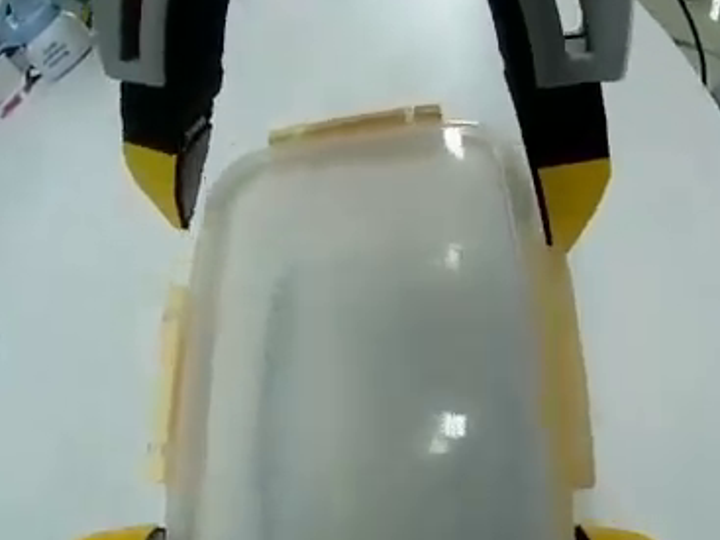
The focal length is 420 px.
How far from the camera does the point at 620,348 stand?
15.3 centimetres

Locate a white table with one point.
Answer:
[20, 354]

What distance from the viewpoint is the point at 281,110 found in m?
0.274

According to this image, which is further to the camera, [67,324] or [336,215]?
[67,324]

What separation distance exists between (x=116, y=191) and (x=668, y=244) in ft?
1.210

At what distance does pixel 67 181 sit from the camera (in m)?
0.325

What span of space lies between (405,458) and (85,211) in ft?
1.037

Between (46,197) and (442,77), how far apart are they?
0.379m

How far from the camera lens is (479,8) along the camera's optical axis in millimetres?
300

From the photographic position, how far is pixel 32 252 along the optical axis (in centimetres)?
29.4

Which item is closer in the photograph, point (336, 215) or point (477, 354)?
point (477, 354)

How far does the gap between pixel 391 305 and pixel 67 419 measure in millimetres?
217

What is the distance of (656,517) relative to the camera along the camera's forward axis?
0.377 ft

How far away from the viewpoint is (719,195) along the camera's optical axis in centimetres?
17.5

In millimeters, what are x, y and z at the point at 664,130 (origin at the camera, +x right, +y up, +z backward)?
(190, 100, -204)

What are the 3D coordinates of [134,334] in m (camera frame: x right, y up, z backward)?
(-0.132, -0.033, -0.215)

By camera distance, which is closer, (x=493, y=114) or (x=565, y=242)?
(x=565, y=242)

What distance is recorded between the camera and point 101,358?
0.214 metres
